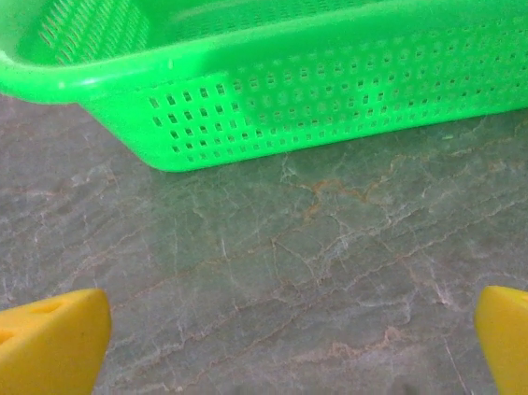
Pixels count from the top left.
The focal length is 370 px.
(1) Does the TCP fall short of the green basket at 221,54 after 3.1 cm along its heading? Answer yes or no.
Solution: Yes.
(2) Determine whether the gripper is lined up with the green basket at 221,54 to a tolerance of 3.5 cm. Answer yes or no.
Solution: No.
